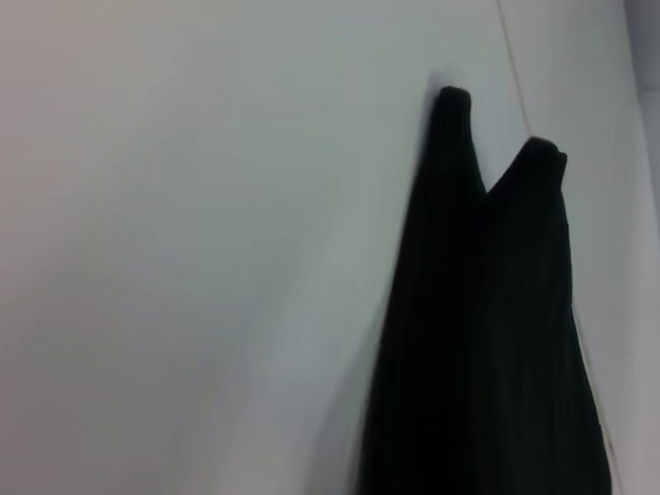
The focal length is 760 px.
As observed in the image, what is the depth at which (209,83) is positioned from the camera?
15.4 cm

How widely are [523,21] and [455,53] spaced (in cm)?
14.0

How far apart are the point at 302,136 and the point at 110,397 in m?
0.09

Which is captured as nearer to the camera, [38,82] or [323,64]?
[38,82]

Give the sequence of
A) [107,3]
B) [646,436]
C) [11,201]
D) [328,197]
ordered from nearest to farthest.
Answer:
[11,201] → [107,3] → [328,197] → [646,436]

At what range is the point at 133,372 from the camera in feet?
0.42

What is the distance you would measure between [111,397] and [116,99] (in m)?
0.05

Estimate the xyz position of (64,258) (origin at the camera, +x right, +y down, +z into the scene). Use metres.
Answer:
(-0.040, 0.002, 0.116)

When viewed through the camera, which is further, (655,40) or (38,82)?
(655,40)

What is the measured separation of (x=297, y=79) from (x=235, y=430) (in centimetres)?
8.6

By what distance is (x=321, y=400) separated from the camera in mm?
189

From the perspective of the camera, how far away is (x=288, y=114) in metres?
0.18

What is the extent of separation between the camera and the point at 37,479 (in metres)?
0.11

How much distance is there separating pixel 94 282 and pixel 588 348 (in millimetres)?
488

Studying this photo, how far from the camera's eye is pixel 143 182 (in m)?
0.13

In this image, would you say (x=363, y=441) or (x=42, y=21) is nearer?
(x=42, y=21)

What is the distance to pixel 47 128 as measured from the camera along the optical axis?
0.12 meters

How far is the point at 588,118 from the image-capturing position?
0.62 meters

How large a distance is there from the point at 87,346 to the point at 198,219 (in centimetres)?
3.8

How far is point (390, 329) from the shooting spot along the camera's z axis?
0.23m

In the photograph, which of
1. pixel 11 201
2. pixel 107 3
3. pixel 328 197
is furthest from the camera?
pixel 328 197

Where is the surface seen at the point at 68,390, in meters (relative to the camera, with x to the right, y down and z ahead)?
(-0.039, 0.021, 0.115)

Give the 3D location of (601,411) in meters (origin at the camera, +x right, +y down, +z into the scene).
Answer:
(0.201, 0.122, 0.578)
